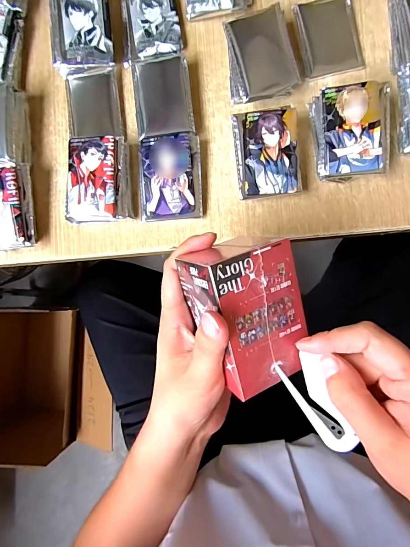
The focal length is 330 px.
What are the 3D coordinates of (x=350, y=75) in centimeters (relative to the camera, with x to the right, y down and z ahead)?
(16.2, -22.1, 35.9)

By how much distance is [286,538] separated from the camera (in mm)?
270

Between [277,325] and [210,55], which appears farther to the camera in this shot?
[210,55]

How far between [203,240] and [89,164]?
173 mm

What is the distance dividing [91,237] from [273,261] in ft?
0.756

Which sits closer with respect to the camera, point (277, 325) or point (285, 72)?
point (277, 325)

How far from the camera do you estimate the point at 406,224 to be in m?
0.342

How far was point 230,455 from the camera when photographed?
1.191ft

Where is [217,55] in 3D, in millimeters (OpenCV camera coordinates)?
(14, -253, 373)

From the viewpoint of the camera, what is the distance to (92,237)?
36.9 cm

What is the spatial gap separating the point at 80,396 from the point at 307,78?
0.821 meters

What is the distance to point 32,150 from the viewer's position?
0.377 meters

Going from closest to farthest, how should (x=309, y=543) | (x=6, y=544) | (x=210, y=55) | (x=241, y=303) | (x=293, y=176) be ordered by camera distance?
(x=241, y=303)
(x=309, y=543)
(x=293, y=176)
(x=210, y=55)
(x=6, y=544)

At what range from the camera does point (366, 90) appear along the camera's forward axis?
1.020ft

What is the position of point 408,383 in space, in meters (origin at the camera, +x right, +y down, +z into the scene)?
(0.118, 0.064, 0.190)

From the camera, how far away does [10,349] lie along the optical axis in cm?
91.0

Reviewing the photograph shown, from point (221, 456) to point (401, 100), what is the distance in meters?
0.433

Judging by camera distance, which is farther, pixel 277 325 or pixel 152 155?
pixel 152 155

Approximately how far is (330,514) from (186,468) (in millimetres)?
136

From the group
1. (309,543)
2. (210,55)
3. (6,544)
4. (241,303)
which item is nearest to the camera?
(241,303)

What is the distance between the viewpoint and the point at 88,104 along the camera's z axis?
1.220 feet

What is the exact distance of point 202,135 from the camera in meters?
0.369

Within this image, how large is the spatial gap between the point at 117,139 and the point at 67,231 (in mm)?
117
